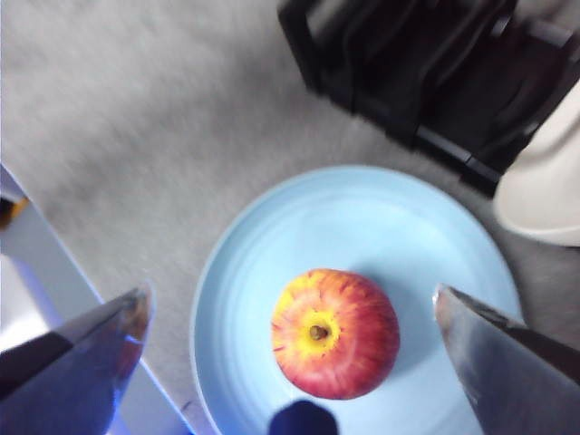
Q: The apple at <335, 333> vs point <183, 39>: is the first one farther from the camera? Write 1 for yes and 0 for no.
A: 0
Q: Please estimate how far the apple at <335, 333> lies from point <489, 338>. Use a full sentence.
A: The distance of the apple at <335, 333> from point <489, 338> is about 123 mm.
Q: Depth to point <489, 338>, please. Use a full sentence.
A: The distance from the camera to point <489, 338> is 84 mm.
